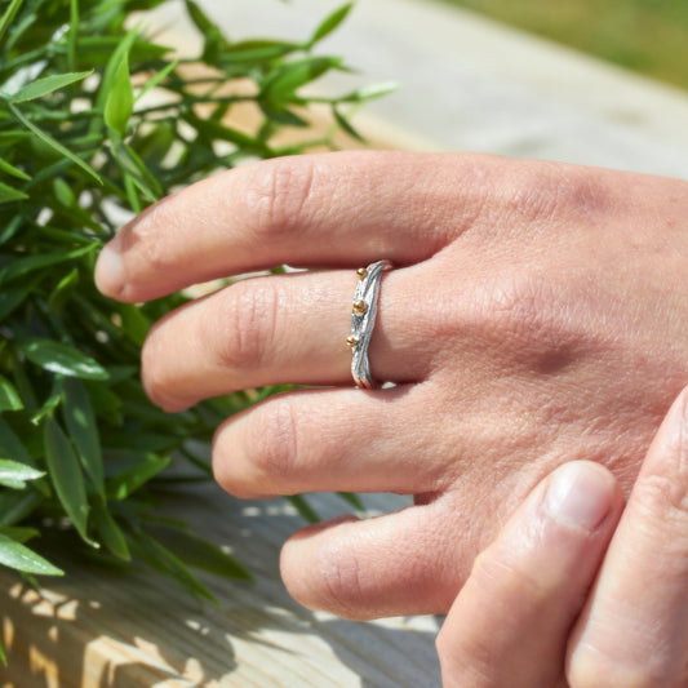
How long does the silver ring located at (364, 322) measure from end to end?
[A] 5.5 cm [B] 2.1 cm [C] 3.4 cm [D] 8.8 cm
[B]

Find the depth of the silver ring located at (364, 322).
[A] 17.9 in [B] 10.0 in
[B]

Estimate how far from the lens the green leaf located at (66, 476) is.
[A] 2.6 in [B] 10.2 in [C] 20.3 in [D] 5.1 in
[B]

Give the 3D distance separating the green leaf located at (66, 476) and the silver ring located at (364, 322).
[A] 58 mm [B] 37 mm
[A]

